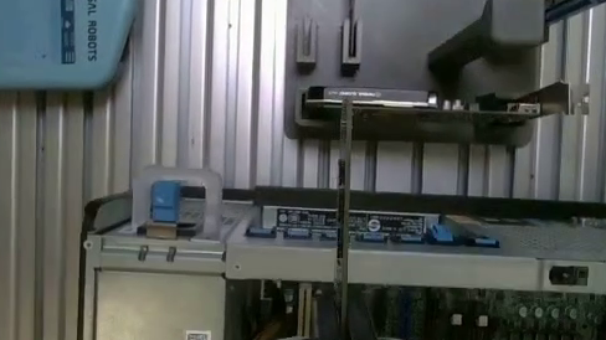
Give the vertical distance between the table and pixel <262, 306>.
It's 2in up.
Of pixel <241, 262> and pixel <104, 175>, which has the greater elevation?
Pixel <241, 262> is higher.
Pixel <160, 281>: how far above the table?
It's 7in up.
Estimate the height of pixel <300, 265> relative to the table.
It's 7in up.
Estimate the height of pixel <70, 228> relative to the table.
It's 0in up.
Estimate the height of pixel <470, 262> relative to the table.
It's 7in up.
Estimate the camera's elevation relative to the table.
It's 16in up.
